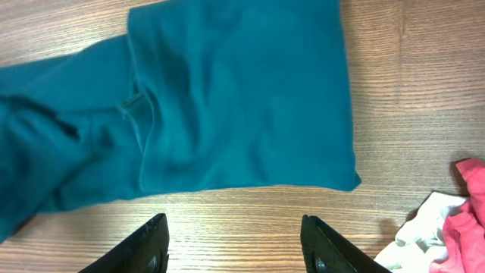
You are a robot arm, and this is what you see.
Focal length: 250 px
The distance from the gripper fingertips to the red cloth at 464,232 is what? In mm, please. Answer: It measures 238 mm.
